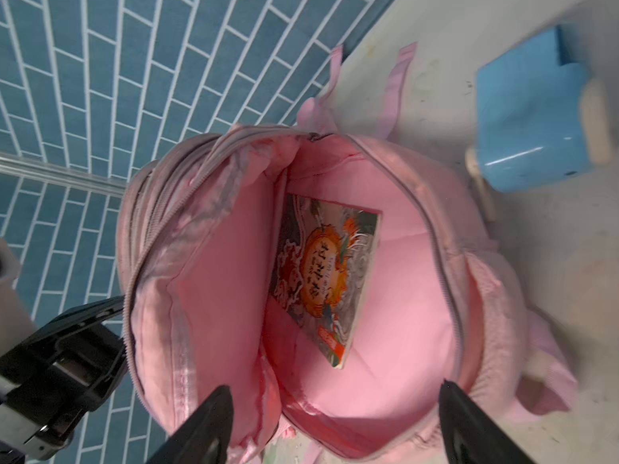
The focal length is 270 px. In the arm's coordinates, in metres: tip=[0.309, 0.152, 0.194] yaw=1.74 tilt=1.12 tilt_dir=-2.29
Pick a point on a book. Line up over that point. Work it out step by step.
Book: pixel (326, 240)
Spot straight below the gripper: (452, 375)
Error right in the image ≈ -0.152 m
Error up in the image ≈ 0.117 m
Image right, in the arm's axes = (cos(yaw), sin(yaw)) = (cos(1.74), sin(1.74)) = (-0.168, 0.986)
Image up, in the arm's axes = (-sin(yaw), cos(yaw)) = (-0.986, -0.168)
Move = error right × image right + error up × image up = -0.152 × (-0.168, 0.986) + 0.117 × (-0.986, -0.168) = (-0.090, -0.170) m
Target = tip + move = (0.309, 0.152) + (-0.090, -0.170) = (0.219, -0.018) m
Distance to move = √((-0.090)² + (-0.170)²) = 0.192 m
Lined up before moving (within 0.02 m)? 0.192 ≥ 0.02, so no
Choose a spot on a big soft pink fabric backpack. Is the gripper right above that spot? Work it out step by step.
Big soft pink fabric backpack: pixel (352, 400)
Spot straight below the gripper: (452, 375)
Error right in the image ≈ -0.123 m
Error up in the image ≈ -0.035 m
Image right, in the arm's axes = (cos(yaw), sin(yaw)) = (cos(1.74), sin(1.74)) = (-0.168, 0.986)
Image up, in the arm's axes = (-sin(yaw), cos(yaw)) = (-0.986, -0.168)
Move = error right × image right + error up × image up = -0.123 × (-0.168, 0.986) + (-0.035) × (-0.986, -0.168) = (0.055, -0.115) m
Target = tip + move = (0.309, 0.152) + (0.055, -0.115) = (0.364, 0.037) m
Distance to move = √(0.055² + (-0.115)²) = 0.127 m
Lined up (within 0.02 m)? 0.127 ≥ 0.02, so no
